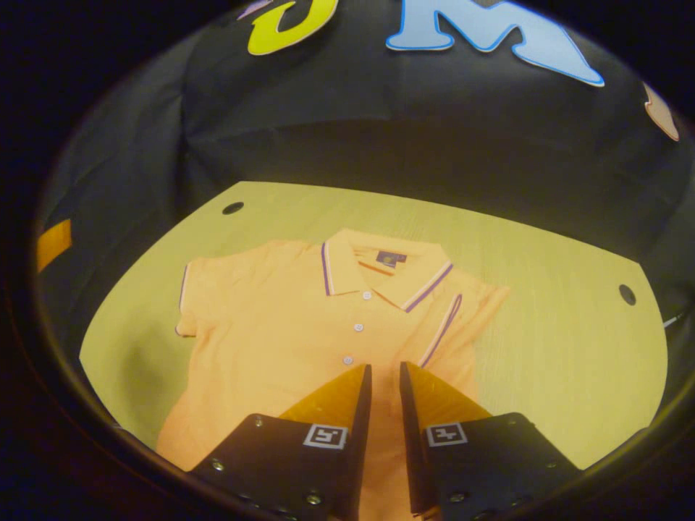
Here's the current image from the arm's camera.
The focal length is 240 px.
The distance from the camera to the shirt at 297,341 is 221 millimeters.
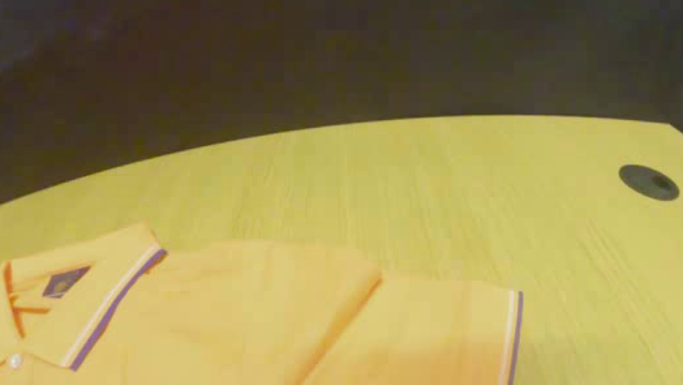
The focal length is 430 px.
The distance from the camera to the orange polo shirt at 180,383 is 164 millimeters.
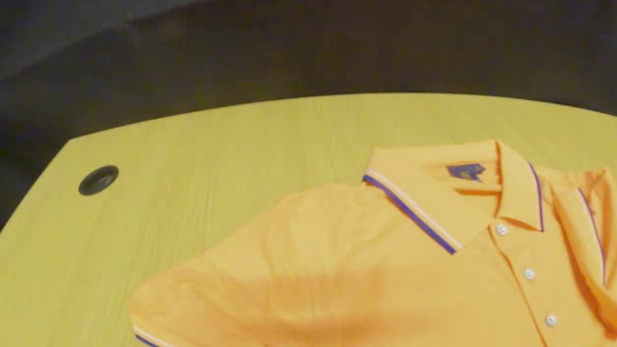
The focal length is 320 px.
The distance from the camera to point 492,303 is 168 millimeters.
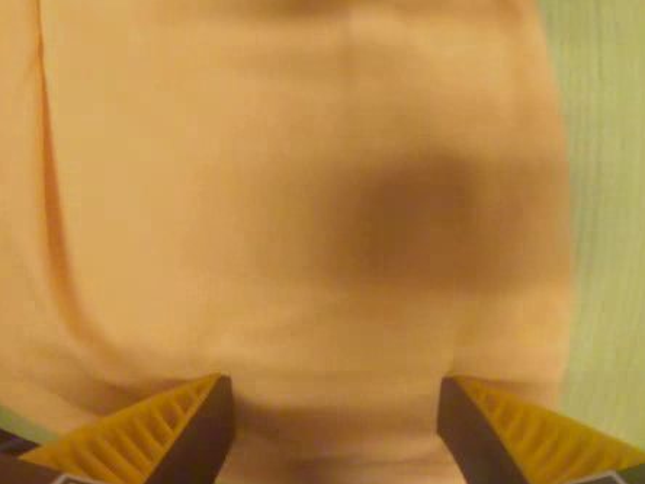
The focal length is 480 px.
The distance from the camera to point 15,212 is 124 millimeters.
